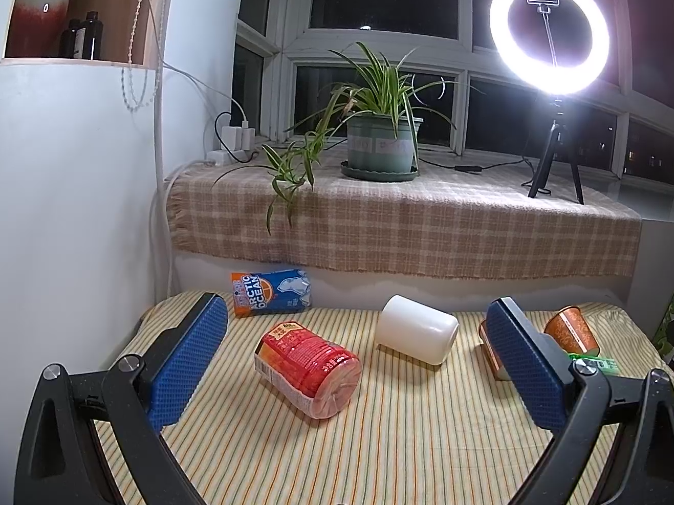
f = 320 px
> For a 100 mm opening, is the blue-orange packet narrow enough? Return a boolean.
True
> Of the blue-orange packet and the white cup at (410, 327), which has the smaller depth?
The white cup
